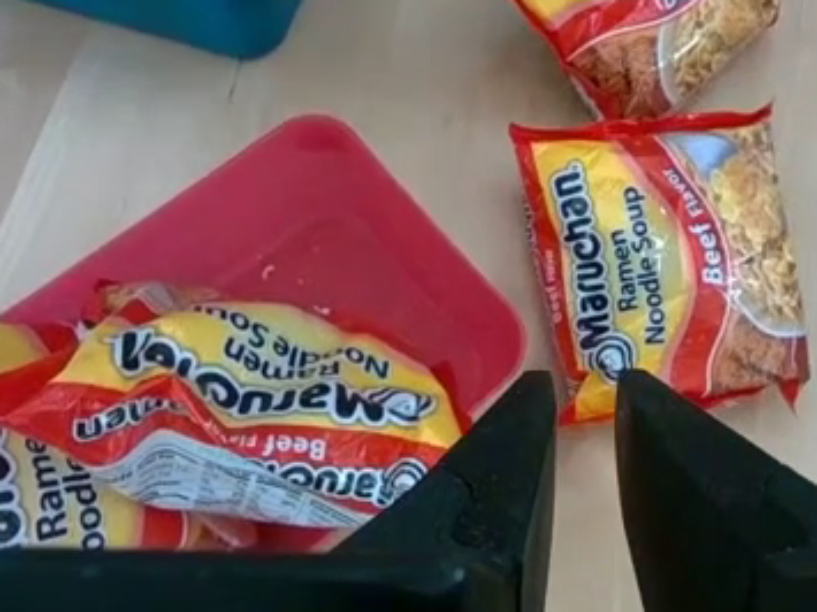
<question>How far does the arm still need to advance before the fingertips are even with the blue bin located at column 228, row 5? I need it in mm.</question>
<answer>Approx. 229 mm.</answer>
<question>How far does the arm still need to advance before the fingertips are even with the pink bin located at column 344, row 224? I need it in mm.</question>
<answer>Approx. 224 mm.</answer>
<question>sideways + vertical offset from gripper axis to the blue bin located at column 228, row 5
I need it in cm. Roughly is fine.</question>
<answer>Shift 13 cm to the left and 5 cm up.</answer>
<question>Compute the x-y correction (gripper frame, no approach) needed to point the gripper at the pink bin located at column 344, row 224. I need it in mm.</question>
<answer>The sideways and vertical offset from the gripper's axis to the pink bin located at column 344, row 224 is 86 mm to the left and 40 mm down.</answer>
